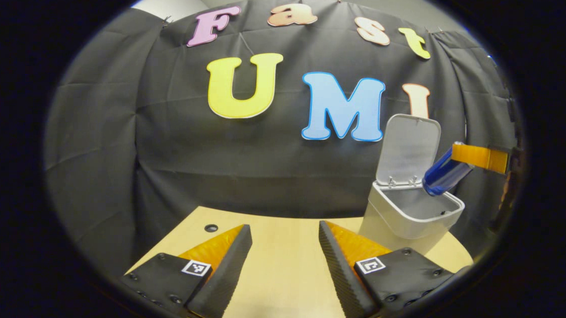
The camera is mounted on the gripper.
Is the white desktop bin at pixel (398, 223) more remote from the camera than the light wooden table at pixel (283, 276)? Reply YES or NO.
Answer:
NO
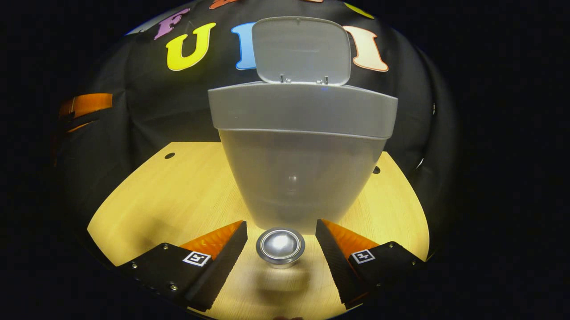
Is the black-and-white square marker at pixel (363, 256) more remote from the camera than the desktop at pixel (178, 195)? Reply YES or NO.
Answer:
NO
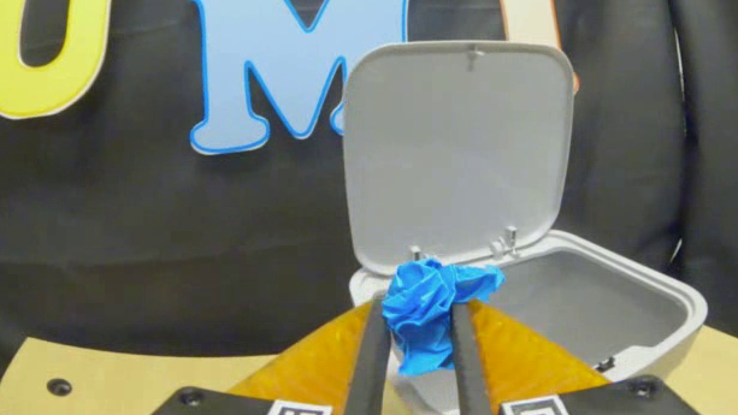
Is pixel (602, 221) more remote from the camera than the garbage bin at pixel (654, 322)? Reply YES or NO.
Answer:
YES
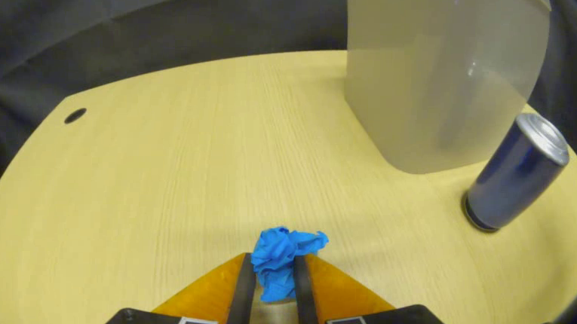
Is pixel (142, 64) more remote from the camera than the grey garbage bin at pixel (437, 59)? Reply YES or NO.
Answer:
YES
